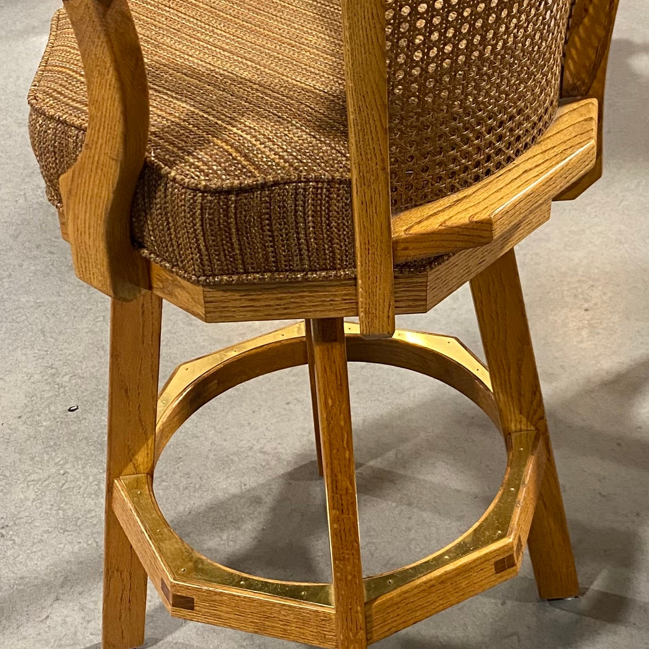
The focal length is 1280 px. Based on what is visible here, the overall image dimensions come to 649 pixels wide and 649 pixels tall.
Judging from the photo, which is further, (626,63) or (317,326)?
(626,63)

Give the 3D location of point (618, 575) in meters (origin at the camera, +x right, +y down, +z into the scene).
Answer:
(0.37, 0.32, 1.61)

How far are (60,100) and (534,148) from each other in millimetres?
419

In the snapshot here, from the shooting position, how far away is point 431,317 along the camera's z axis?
2.12m

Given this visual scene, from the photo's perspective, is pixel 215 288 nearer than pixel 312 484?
Yes

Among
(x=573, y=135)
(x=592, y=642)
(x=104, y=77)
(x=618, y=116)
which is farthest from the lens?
(x=618, y=116)

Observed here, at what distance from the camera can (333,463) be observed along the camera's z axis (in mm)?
1214

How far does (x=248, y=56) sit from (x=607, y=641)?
835mm

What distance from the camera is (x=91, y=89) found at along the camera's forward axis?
0.97 m

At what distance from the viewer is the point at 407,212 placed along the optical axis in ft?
3.45

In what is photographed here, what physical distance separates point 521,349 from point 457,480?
1.41 feet

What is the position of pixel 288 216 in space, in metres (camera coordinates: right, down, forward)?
(-0.03, -0.09, 1.01)

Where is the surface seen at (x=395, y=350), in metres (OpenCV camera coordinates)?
(0.09, 0.03, 1.60)

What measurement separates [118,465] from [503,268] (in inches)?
18.4

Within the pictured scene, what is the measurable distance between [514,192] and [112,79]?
1.15 ft

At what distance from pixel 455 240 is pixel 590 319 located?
1.06 meters

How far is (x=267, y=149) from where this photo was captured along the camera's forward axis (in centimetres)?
101

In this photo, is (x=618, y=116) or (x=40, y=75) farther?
(x=618, y=116)

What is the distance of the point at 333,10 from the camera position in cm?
122

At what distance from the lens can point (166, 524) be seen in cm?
135

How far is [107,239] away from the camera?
1062mm

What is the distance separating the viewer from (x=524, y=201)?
3.56ft

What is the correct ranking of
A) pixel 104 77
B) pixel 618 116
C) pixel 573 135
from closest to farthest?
pixel 104 77 → pixel 573 135 → pixel 618 116
